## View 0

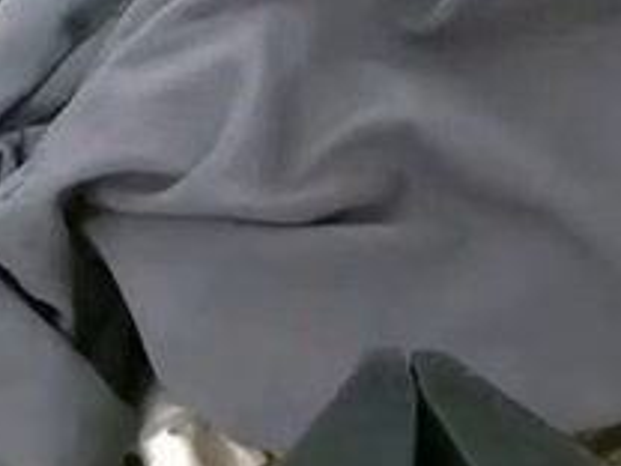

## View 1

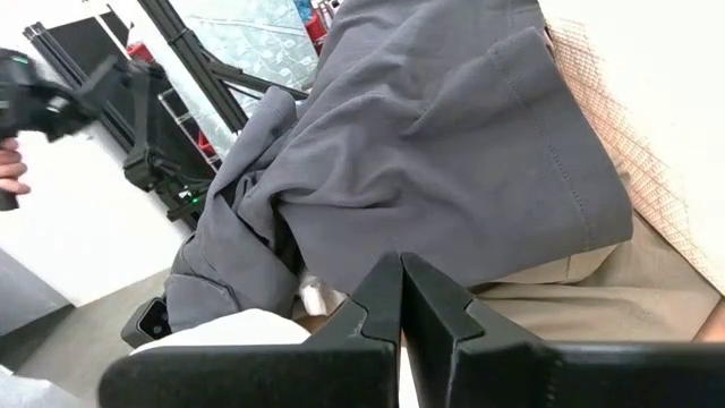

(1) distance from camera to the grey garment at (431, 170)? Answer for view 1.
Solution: 23.1cm.
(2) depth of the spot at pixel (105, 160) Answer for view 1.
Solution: 266.9cm.
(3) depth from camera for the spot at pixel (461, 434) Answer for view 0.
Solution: 8.2cm.
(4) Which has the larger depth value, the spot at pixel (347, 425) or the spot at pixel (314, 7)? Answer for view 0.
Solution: The spot at pixel (314, 7).
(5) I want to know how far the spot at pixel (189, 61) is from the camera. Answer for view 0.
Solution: 23.8cm.
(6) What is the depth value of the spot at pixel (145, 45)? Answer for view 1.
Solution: 220.9cm.
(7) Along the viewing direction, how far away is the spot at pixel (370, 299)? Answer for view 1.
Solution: 7.4cm.
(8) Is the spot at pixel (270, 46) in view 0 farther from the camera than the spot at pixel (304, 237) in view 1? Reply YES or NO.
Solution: NO.
